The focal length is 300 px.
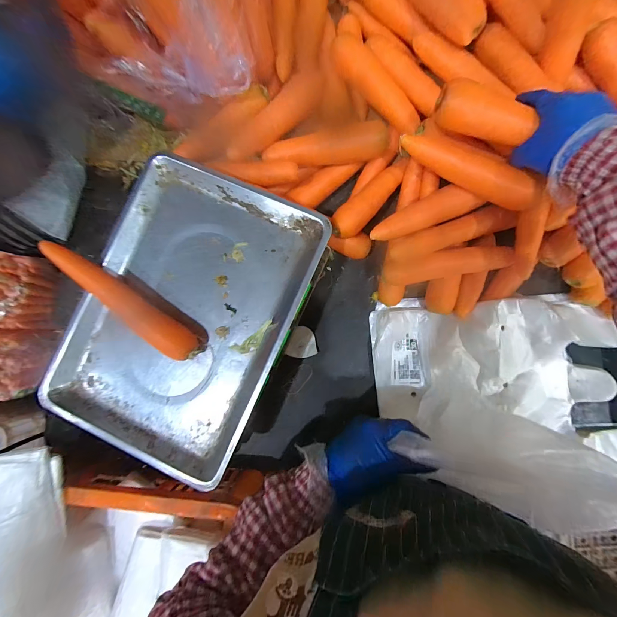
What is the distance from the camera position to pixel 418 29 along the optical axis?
0.402m

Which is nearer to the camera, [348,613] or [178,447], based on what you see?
[348,613]

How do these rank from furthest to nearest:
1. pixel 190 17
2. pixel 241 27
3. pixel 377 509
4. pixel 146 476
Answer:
pixel 146 476 > pixel 241 27 > pixel 190 17 > pixel 377 509

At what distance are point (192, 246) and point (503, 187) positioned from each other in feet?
1.218

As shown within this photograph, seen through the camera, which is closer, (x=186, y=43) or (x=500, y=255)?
(x=186, y=43)

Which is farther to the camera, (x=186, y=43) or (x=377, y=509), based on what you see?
(x=186, y=43)

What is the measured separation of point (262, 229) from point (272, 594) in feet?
1.099

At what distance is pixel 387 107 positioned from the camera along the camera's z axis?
37.7 centimetres

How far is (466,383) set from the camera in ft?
1.324

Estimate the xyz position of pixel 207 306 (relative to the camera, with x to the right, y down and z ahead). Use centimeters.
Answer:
(-12.3, -0.3, 36.5)

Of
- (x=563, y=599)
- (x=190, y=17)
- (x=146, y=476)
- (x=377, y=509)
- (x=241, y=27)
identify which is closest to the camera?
(x=563, y=599)

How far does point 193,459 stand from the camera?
34.3cm

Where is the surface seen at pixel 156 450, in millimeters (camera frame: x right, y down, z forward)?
(-173, 162, 341)

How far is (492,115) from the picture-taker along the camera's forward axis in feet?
0.974

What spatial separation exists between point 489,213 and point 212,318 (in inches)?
14.70

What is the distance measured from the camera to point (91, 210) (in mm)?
474

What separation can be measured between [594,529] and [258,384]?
375 millimetres

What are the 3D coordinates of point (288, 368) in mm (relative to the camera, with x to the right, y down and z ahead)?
(-30, 90, 447)

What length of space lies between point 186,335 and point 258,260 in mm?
122

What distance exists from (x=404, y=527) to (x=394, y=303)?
26.1 cm

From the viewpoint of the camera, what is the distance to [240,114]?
39.7 centimetres

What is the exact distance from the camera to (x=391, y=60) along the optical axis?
0.389m

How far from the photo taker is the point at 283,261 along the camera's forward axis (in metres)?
0.363
